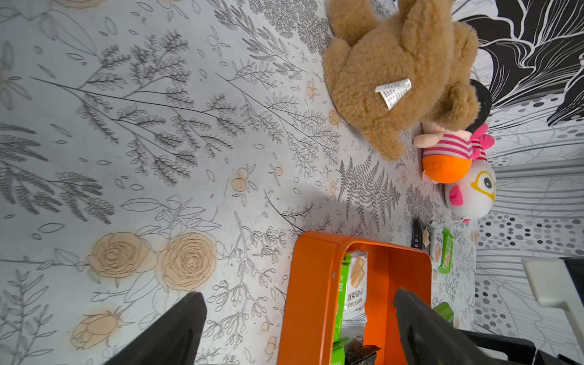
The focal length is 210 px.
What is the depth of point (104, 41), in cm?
12.9
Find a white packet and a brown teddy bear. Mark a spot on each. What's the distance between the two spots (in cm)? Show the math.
White packet: at (356, 294), depth ≈ 23.6 cm
Brown teddy bear: at (378, 52), depth ≈ 19.8 cm
Difference in the image plane ≈ 23.8 cm
Depth difference = 23.6 - 19.8 = 3.8 cm
Straight-line distance = sqrt(difference in the image plane^2 + depth difference^2) = sqrt(23.8^2 + 3.8^2) = 24.1 cm
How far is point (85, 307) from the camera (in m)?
0.118
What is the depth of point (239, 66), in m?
0.184
